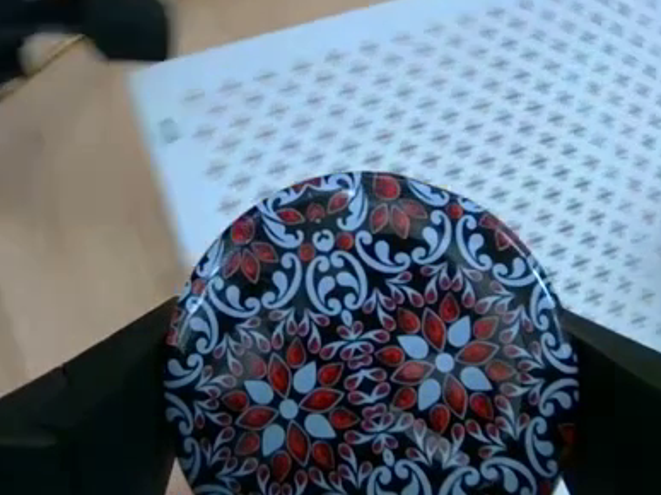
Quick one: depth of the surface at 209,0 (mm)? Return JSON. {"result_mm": 393}
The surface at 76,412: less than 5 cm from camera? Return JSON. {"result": false}
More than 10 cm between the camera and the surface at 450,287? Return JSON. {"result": false}
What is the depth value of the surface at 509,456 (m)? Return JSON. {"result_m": 0.081}
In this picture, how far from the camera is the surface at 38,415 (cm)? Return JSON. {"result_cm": 6.2}
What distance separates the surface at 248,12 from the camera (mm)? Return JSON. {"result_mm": 397}
